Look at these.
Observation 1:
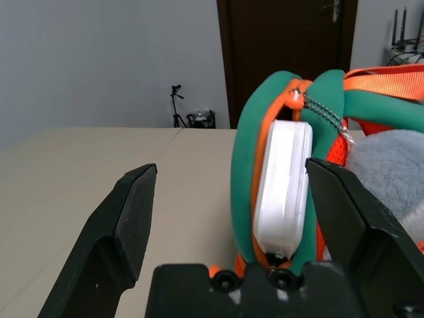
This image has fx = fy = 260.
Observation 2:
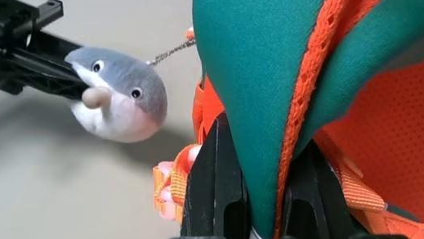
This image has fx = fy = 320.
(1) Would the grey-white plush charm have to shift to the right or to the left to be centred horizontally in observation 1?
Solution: left
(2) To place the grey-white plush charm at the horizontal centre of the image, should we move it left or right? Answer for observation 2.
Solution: right
